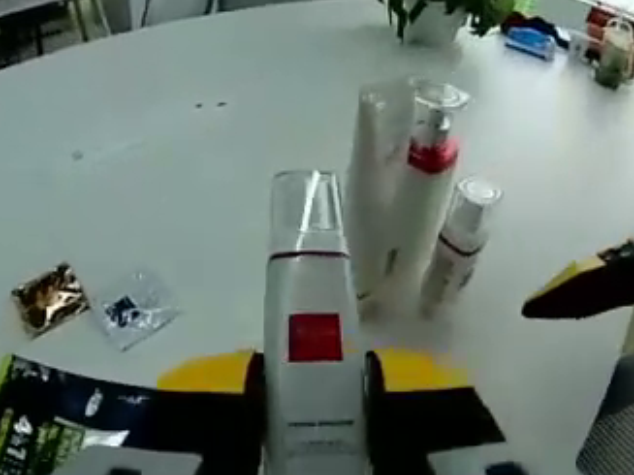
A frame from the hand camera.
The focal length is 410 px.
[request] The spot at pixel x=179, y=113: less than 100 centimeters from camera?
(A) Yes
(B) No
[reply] A
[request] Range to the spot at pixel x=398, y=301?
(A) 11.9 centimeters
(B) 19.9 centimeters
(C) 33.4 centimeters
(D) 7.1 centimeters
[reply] C
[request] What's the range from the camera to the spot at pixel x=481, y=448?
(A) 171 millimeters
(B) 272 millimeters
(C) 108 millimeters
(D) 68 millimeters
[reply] D
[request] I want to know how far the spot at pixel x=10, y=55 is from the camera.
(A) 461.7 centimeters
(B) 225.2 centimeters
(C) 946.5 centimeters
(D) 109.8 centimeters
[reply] B
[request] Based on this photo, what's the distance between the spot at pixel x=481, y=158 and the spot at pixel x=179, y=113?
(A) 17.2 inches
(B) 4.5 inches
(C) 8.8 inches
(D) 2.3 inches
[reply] A
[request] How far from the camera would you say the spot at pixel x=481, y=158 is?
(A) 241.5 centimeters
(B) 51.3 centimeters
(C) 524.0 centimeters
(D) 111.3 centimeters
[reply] B
